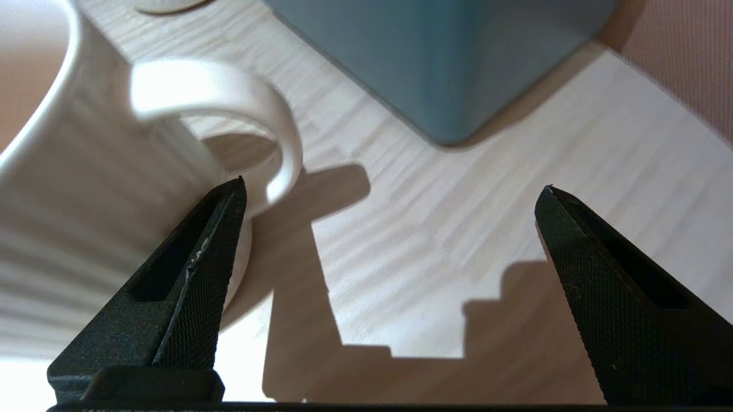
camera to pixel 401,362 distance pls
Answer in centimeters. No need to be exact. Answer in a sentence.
Pixel 401,362 sits 13 cm from the camera.
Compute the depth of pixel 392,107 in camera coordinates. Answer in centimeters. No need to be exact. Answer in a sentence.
The camera is separated from pixel 392,107 by 17 cm.
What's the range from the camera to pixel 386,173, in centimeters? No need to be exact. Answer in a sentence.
Pixel 386,173 appears at a camera distance of 15 cm.
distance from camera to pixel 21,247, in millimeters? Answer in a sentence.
From the viewpoint of this photo, pixel 21,247 is 77 mm away.
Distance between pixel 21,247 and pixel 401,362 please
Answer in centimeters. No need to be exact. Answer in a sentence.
Pixel 21,247 and pixel 401,362 sit about 11 cm from each other.
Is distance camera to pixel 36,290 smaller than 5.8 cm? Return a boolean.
false
